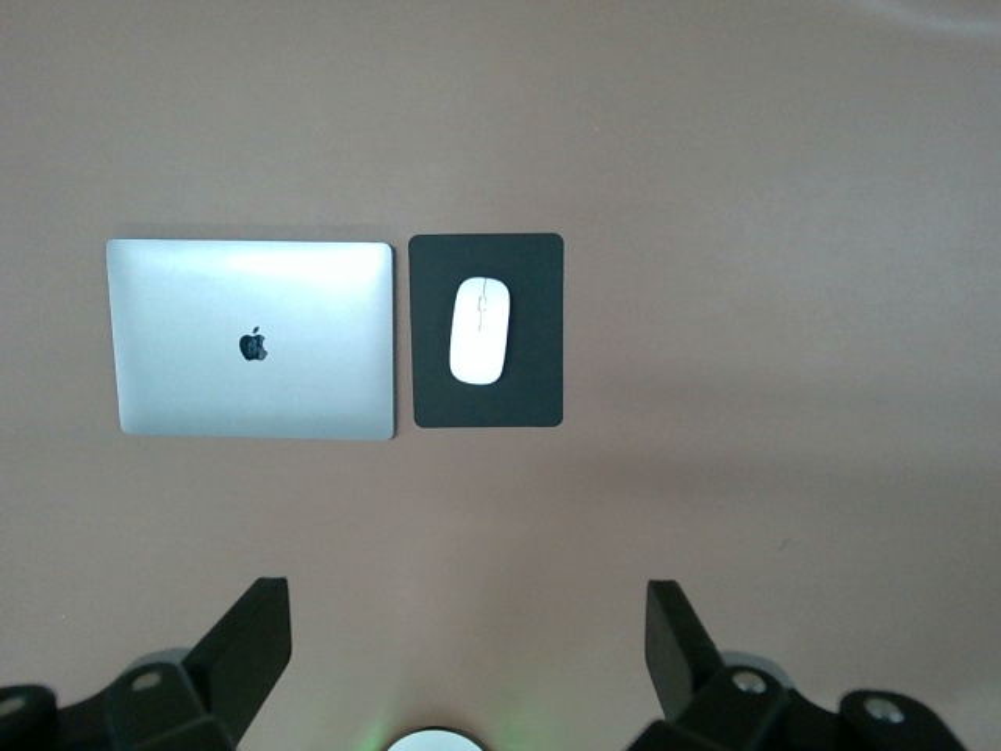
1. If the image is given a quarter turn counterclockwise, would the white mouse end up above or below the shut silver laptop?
Above
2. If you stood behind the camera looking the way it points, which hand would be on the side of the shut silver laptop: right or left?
Left
